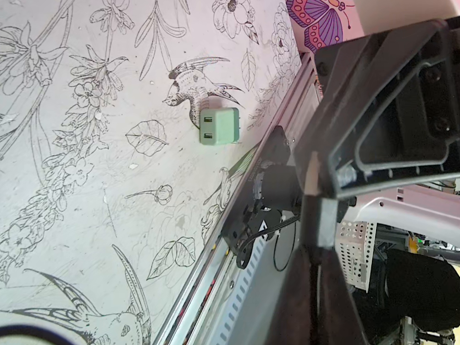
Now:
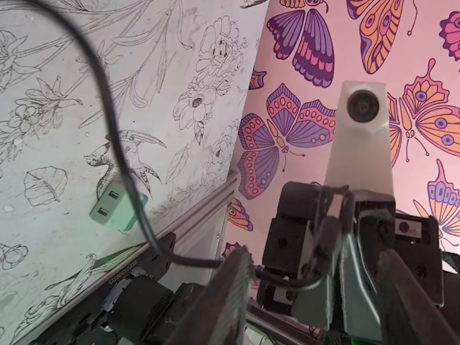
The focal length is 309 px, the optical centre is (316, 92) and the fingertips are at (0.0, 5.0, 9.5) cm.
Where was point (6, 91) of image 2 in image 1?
[54, 80]
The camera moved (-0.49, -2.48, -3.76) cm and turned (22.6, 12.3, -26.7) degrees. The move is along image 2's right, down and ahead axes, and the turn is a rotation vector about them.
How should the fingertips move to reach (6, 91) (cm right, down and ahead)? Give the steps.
Match in image 1: (54, 80)
Lens distortion: small
With the camera's turn undone = (54, 80) rotated by (-22.6, -12.3, 26.7) degrees = (-64, 49)
Parallax in x = -64 - 6 = -70 px
Pixels from centre = -64 - 316 = -380 px
Depth = (focal length * move right - pixels from centre * move ahead) / parallax = (309 * (-0.49) - (-380) * (-3.76)) / (-70) = (-151.41 - 1428.8) / (-70) = -1580.21 / (-70) = 22.6 cm
Right of the camera = (x - centre x) * depth / focal length = (6 - 316) * 22.6 / 309 = -22.7 cm
Down from the camera = (y - centre y) * depth / focal length = (91 - 92) * 22.6 / 309 = -0.1 cm
Offset = (right, down, depth) - fingertips = (-22.7, -0.1, 22.6) - (0.0, 5.0, 9.5) = (-22.7, -5.1, 13.1) cm
Would the fingertips close on that exact spot? no
